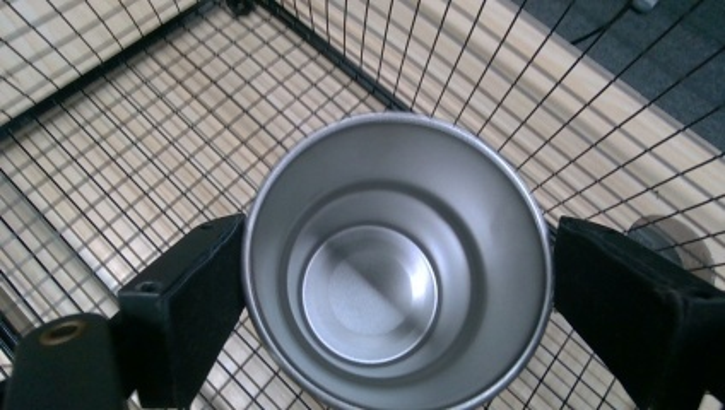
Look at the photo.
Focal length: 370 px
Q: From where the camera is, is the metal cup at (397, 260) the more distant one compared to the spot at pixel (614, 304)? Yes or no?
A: Yes
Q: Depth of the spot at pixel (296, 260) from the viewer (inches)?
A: 3.9 inches or so.
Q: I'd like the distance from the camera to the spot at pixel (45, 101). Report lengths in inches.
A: Approximately 7.5 inches.
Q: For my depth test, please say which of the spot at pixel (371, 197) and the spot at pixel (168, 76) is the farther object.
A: The spot at pixel (168, 76) is the more distant one.
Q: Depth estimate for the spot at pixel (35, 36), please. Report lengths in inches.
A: About 8.3 inches.
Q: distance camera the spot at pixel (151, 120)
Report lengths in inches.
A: Depth: 7.8 inches.
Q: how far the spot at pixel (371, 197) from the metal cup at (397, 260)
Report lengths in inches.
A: That's roughly 0.8 inches.
